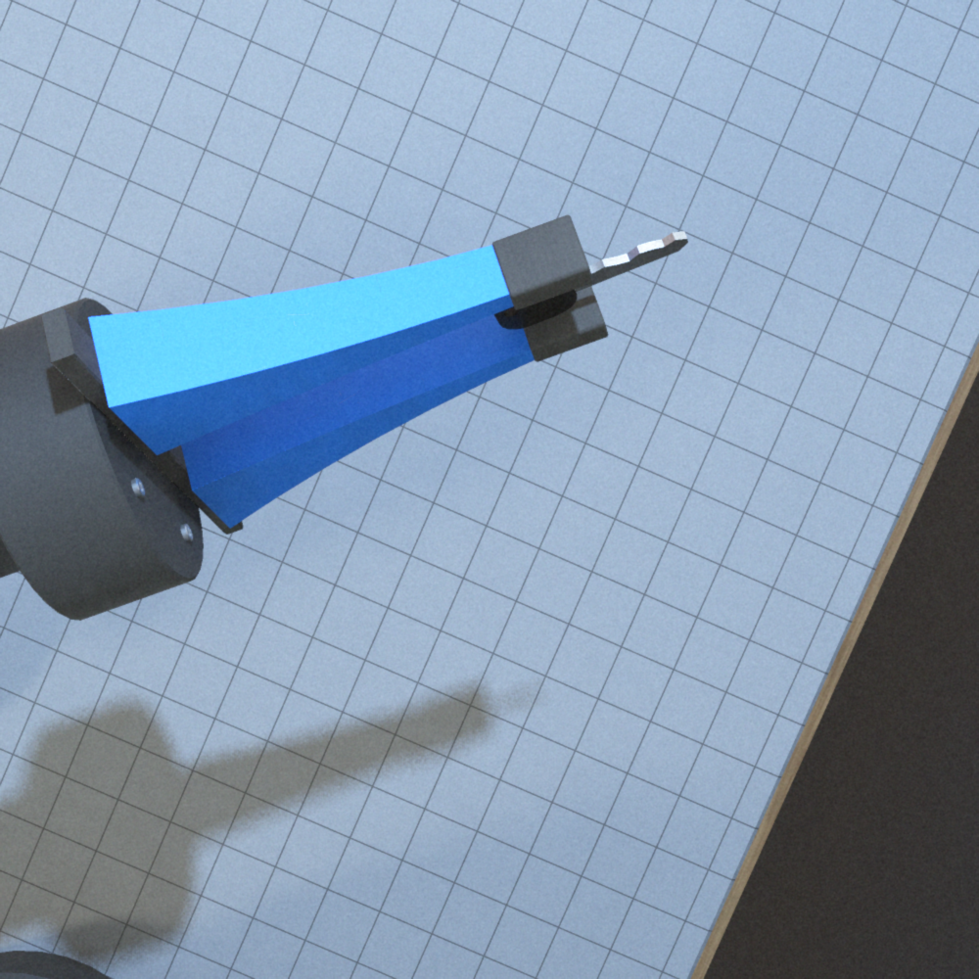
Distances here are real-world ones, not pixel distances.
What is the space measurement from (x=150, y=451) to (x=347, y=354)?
61 mm

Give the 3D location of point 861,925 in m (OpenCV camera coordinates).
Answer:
(0.265, 0.311, 1.193)

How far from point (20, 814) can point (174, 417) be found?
1.229 feet

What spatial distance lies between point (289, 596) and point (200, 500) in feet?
0.837

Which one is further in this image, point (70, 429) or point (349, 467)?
point (349, 467)

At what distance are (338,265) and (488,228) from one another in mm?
65

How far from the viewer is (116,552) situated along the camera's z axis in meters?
0.411

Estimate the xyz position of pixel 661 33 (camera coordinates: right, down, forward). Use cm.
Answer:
(7.2, -19.2, 70.4)

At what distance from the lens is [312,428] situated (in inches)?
17.55

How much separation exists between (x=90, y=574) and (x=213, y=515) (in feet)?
0.223

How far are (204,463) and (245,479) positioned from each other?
0.46 inches

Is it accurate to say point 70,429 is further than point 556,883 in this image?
No

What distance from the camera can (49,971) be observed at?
0.705 m

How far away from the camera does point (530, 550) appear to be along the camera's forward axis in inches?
28.23

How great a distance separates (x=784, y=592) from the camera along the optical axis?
2.356 feet

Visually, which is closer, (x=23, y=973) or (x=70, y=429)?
(x=70, y=429)

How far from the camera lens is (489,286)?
1.357 feet

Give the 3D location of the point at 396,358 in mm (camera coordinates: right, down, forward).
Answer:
(-25, -35, 448)

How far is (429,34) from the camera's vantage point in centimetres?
70.4

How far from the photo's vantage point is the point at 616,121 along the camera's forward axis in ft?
2.316

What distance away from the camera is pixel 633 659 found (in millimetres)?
720
